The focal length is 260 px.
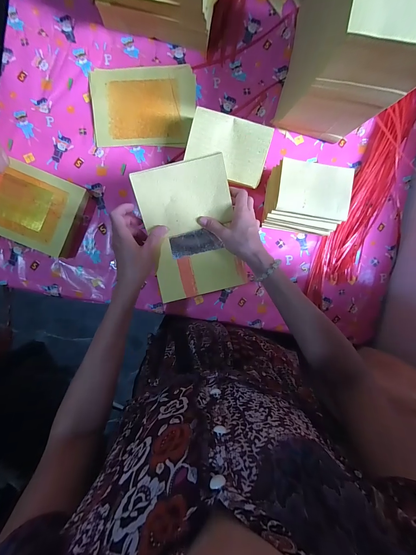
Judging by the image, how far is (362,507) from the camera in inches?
7.59

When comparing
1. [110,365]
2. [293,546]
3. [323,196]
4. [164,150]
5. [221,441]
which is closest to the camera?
[293,546]

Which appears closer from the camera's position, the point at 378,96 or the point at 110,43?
the point at 378,96

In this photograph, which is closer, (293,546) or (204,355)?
(293,546)

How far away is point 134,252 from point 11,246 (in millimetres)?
369

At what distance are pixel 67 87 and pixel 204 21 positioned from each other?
12.62 inches

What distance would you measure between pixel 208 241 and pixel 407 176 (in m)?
0.56

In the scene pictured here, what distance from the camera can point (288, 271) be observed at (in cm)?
64.1

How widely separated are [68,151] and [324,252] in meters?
0.65

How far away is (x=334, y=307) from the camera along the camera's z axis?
64.7 centimetres

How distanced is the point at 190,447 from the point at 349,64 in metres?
0.59

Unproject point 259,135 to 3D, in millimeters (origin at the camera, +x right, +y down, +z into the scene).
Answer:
(102, -285, 511)

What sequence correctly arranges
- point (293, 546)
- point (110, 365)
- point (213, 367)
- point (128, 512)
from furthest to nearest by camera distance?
point (213, 367) > point (110, 365) > point (128, 512) > point (293, 546)

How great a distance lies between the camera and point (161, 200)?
1.438 ft

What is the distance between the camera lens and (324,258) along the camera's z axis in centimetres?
64.0

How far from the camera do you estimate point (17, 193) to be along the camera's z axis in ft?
1.77

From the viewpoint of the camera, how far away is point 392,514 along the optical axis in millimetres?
206

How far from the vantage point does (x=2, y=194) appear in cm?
53.6

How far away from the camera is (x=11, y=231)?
0.54 m

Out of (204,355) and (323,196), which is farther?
(323,196)

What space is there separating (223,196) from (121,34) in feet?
1.53

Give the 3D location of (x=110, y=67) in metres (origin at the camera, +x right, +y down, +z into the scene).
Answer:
(-0.217, -0.470, 0.572)

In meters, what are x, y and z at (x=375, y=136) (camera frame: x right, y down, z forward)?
(0.402, -0.338, 0.613)
